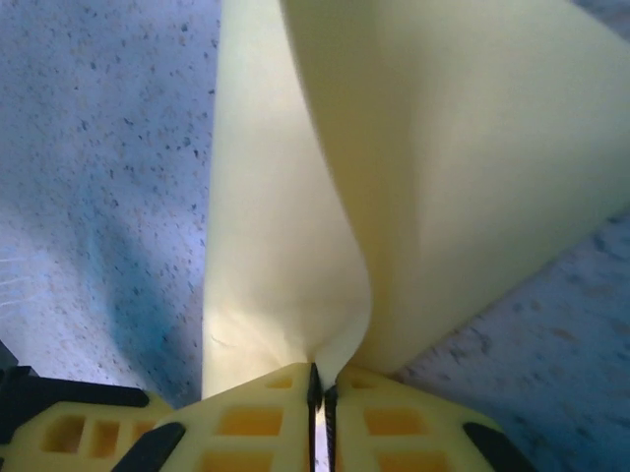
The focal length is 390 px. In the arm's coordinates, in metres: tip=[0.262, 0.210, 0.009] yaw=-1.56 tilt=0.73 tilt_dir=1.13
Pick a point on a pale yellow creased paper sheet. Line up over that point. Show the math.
Pale yellow creased paper sheet: at (414, 151)
Spot straight below the gripper: (330, 377)
Offset right in the picture ≈ 0.024 m
Offset up in the picture ≈ 0.054 m
Picture right, in the arm's axes = (cos(yaw), sin(yaw)) = (cos(-1.56), sin(-1.56)) = (0.011, -1.000)
Picture up, in the arm's axes = (-sin(yaw), cos(yaw)) = (1.000, 0.011)
Move = offset right × picture right + offset up × picture up = 0.024 × (0.011, -1.000) + 0.054 × (1.000, 0.011) = (0.054, -0.023) m
New position = tip + move = (0.262, 0.210) + (0.054, -0.023) = (0.316, 0.187) m
Length of the move = √(0.054² + (-0.023)²) = 0.059 m
Lined up to begin with (within 0.02 m)? 0.059 ≥ 0.02, so no
